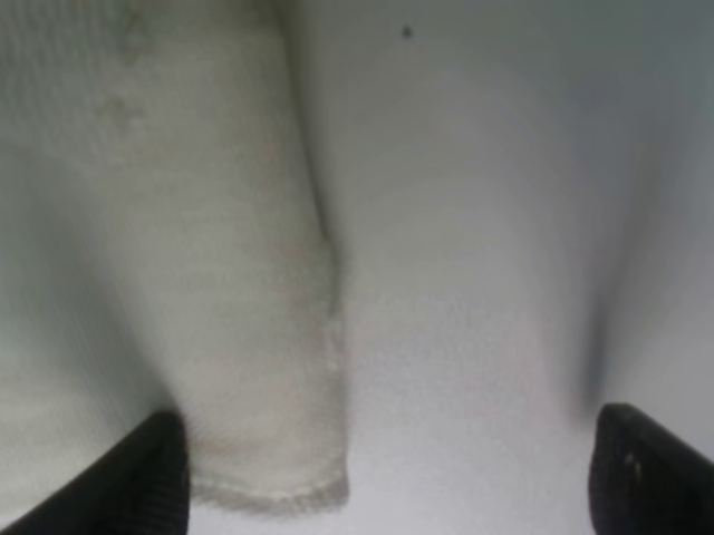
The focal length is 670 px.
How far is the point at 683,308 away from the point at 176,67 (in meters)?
0.093

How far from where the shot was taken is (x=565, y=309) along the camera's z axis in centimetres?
11.9

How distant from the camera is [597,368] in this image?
12.5cm

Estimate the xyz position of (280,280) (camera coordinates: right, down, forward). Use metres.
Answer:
(-0.014, 0.001, 0.112)

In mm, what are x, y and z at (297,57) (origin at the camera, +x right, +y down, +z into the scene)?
(-9, -31, 98)

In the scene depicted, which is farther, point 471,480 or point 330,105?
point 471,480

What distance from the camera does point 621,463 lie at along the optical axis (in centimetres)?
10.9

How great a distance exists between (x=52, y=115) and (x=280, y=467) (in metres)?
0.074

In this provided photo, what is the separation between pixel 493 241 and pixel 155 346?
5.9 centimetres

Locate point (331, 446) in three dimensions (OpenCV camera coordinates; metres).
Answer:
(-0.006, 0.033, 0.129)

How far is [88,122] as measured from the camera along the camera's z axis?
0.098 meters

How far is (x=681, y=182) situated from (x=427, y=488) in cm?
7.4

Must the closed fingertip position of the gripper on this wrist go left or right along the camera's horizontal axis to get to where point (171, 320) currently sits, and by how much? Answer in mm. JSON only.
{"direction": "left", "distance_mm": 35}

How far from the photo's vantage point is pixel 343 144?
10.3 centimetres

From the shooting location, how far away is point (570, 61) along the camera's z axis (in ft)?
0.328

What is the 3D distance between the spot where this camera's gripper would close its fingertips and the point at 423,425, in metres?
0.009

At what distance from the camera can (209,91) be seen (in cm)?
9.8

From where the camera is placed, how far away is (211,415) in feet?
0.403

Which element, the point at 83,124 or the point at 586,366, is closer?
the point at 83,124

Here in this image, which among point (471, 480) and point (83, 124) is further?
point (471, 480)

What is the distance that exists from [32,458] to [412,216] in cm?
8.0

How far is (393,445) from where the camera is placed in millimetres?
131

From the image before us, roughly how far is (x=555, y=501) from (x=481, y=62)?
0.292 ft

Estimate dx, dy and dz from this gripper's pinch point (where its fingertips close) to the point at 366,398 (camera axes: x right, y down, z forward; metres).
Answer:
(-0.003, -0.007, 0.001)
